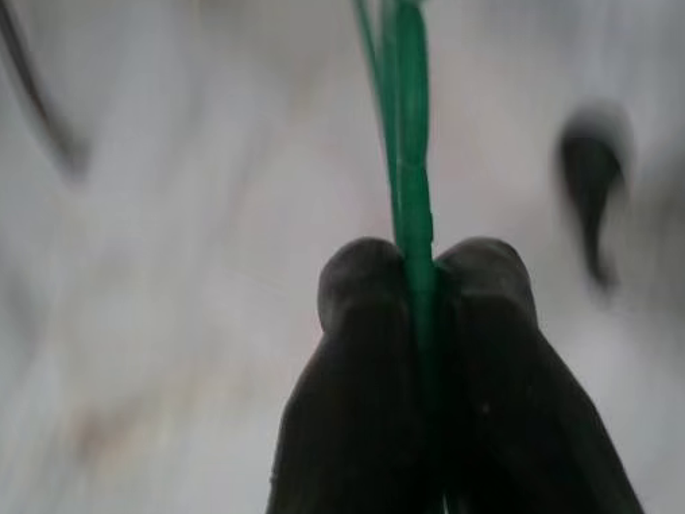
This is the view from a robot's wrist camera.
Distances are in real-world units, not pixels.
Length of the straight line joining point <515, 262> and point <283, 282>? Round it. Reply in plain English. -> I get 22 inches.
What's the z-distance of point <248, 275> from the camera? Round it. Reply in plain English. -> Maybe 25 inches.
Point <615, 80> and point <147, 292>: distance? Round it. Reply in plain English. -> I get 23 inches.
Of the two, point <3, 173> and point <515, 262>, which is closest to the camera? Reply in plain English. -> Point <515, 262>.
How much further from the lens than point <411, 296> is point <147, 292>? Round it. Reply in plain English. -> by 24 inches
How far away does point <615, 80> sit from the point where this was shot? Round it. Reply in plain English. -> 20 inches or so.
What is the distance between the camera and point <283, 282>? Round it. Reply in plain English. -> About 25 inches from the camera.
